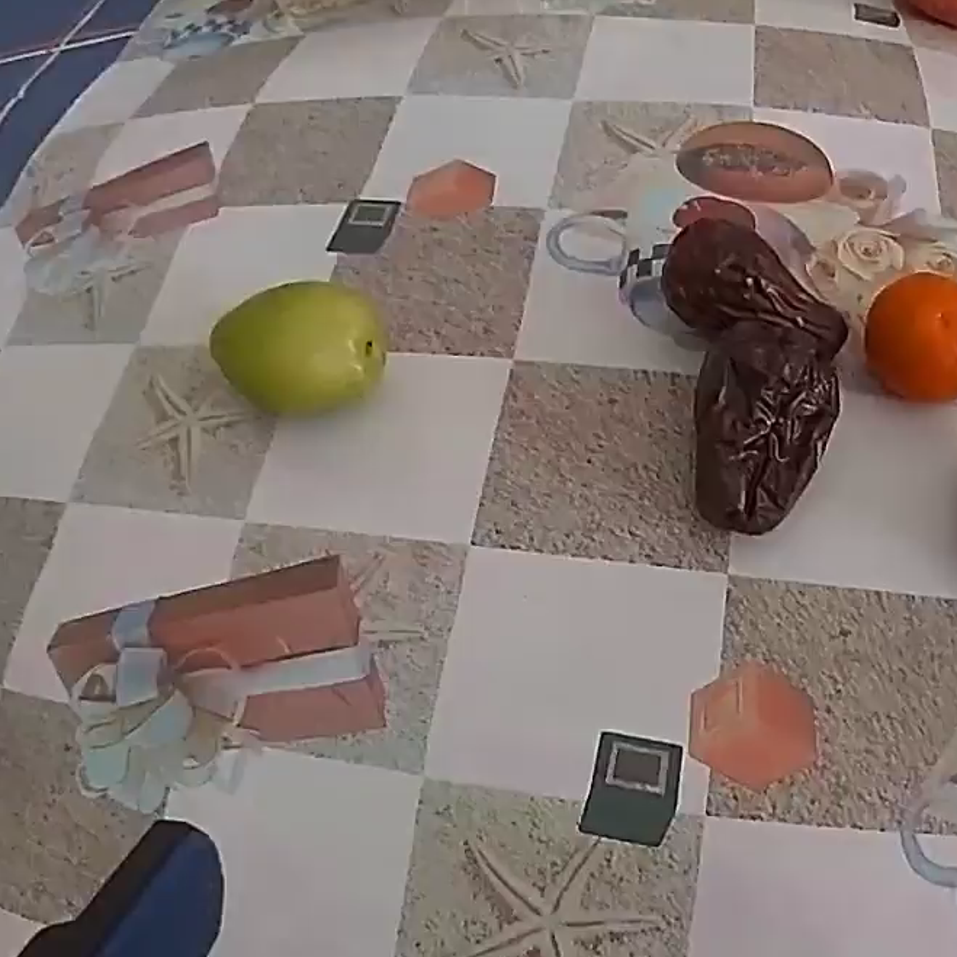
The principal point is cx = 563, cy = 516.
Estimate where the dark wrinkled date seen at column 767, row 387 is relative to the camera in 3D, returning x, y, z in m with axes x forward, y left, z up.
(0.203, -0.043, 0.042)
